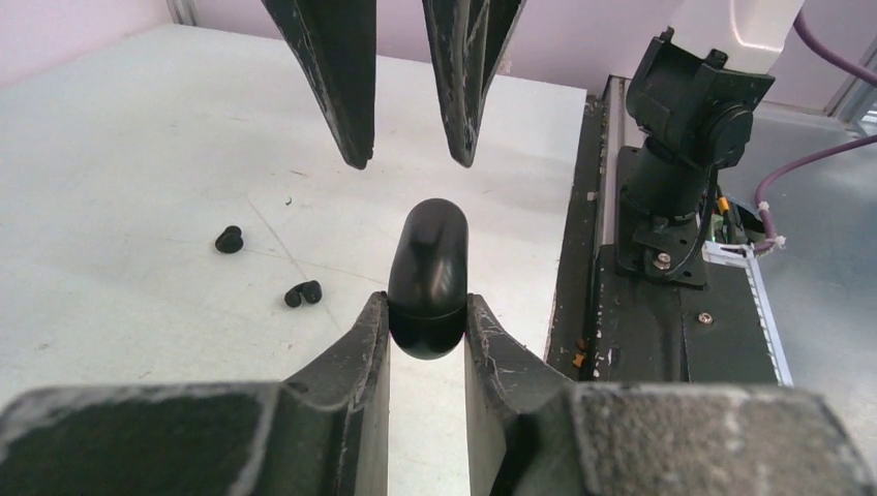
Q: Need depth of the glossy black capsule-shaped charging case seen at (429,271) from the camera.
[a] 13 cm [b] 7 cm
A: [a] 13 cm
